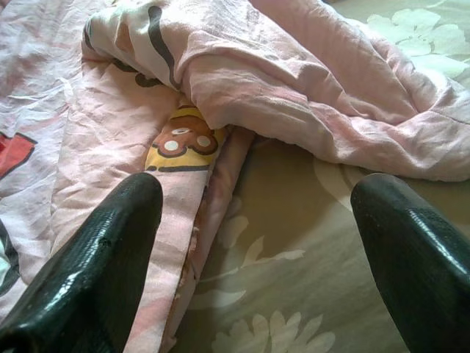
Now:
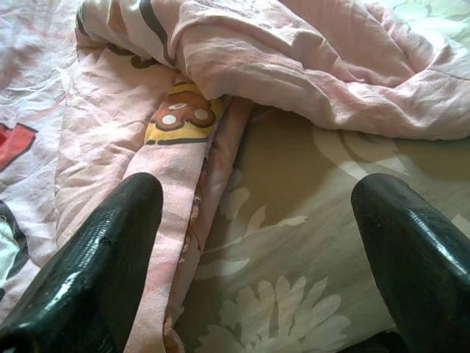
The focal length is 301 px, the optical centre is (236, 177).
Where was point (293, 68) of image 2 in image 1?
[298, 101]
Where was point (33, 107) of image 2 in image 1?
[33, 116]
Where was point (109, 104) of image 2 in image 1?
[111, 123]
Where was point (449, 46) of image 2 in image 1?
[451, 88]
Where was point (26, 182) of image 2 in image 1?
[22, 195]
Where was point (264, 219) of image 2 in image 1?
[262, 251]
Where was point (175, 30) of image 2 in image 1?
[183, 58]
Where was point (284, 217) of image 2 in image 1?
[282, 250]
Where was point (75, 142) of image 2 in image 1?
[74, 160]
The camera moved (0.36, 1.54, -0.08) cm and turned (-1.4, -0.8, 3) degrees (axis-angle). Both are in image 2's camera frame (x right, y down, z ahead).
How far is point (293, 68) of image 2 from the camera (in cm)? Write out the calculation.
In image 1: (298, 101)
Lens distortion: small
Corrected for the turn = (298, 101) rotated by (1.4, 0.8, -3) degrees = (299, 90)
Parallax in y = 90 - 68 = 22 px
Pixels from centre = 90 - 177 = -87 px
Depth = (focal length · move down - pixels from centre · move ahead) / parallax = (301 · 1.54 - (-87) · (-0.08)) / 22 = (463.54 - 6.96) / 22 = 456.58 / 22 = 20.8 cm
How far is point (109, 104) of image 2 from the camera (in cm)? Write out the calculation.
In image 1: (111, 123)
Lens distortion: small
Corrected for the turn = (111, 123) rotated by (1.4, 0.8, -3) degrees = (113, 122)
Parallax in y = 122 - 104 = 18 px
Pixels from centre = 122 - 177 = -55 px
Depth = (focal length · move down - pixels from centre · move ahead) / parallax = (301 · 1.54 - (-55) · (-0.08)) / 18 = (463.54 - 4.4) / 18 = 459.14 / 18 = 25.5 cm
